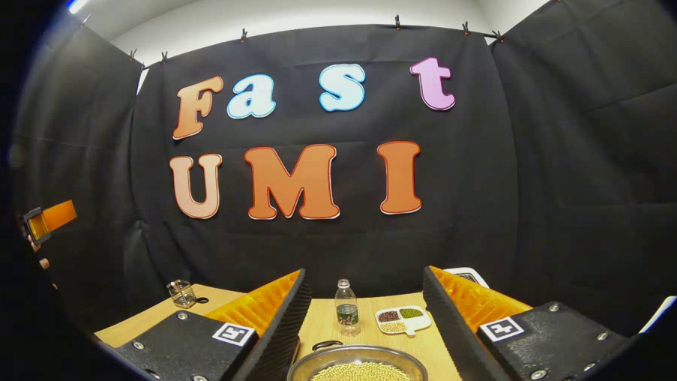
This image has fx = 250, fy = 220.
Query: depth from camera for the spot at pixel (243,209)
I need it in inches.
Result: 33.9 inches
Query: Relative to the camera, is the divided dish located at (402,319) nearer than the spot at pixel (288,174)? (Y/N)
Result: Y
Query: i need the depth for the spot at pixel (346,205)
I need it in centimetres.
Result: 86.4 centimetres
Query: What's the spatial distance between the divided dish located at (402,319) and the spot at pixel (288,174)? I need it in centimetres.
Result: 66.4 centimetres
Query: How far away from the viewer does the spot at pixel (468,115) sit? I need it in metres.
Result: 0.850 metres
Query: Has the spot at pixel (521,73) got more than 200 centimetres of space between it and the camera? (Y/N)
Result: N
